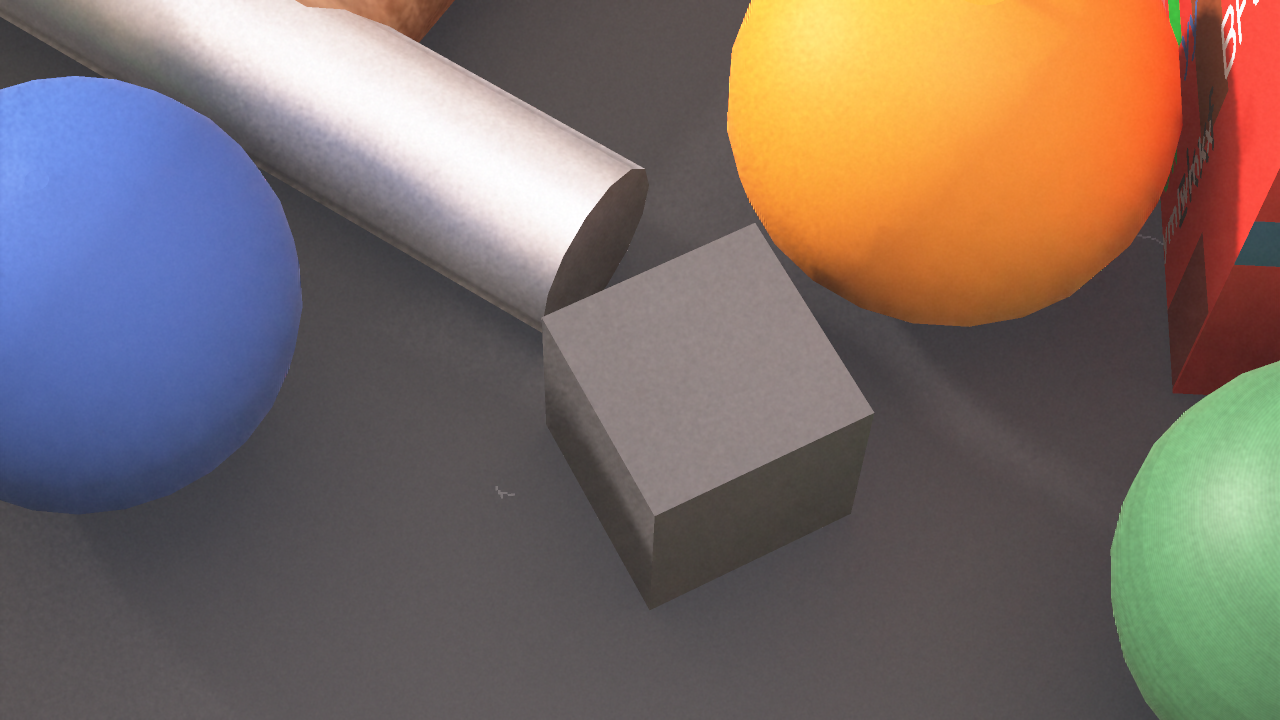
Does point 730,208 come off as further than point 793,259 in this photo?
Yes

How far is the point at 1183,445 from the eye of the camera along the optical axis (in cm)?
28.8

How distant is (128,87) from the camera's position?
304mm

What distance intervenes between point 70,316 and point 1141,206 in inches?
5.42

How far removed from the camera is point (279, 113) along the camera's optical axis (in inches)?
13.06

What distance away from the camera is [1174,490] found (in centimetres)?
28.4

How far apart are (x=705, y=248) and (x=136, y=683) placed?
95 mm

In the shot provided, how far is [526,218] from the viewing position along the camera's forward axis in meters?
0.321

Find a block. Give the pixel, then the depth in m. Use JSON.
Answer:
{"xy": [703, 414], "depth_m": 0.301}

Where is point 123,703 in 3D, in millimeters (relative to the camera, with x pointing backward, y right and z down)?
(-315, -68, 45)

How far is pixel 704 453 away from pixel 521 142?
0.181 feet

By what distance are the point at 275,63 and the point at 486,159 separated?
34 mm

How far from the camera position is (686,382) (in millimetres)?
303

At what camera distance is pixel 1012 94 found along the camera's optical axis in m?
0.297

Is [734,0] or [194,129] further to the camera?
[734,0]

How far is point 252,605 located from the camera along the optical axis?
0.321 metres

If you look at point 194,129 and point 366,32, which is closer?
point 194,129

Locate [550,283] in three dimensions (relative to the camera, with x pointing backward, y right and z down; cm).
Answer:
(-32.1, -1.2, -1.0)
